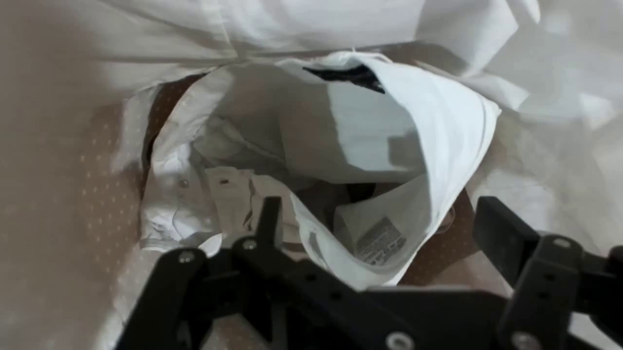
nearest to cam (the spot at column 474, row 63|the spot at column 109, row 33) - The spot at column 109, row 33
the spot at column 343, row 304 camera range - 8 centimeters
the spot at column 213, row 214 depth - 36 centimeters
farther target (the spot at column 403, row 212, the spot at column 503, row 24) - The spot at column 403, row 212
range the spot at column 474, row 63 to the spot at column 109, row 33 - 21 centimeters
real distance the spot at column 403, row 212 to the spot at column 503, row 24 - 13 centimeters
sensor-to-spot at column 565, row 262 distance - 11 centimeters
